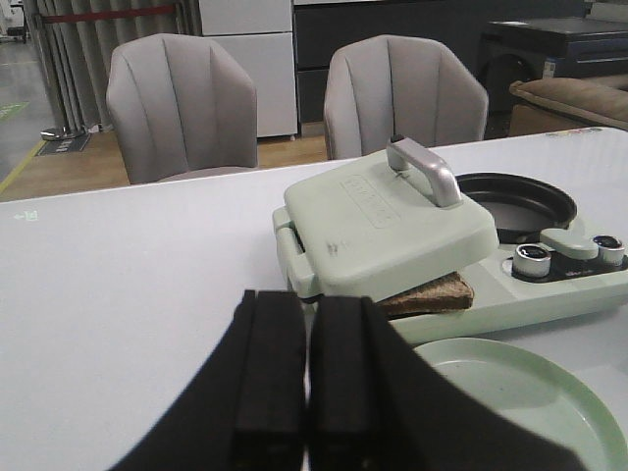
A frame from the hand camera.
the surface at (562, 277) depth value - 19 inches
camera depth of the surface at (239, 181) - 35 inches
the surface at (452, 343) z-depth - 18 inches
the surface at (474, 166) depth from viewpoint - 36 inches
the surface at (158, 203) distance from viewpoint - 32 inches
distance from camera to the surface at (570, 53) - 77 inches
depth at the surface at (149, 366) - 18 inches
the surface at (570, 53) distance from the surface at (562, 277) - 72 inches
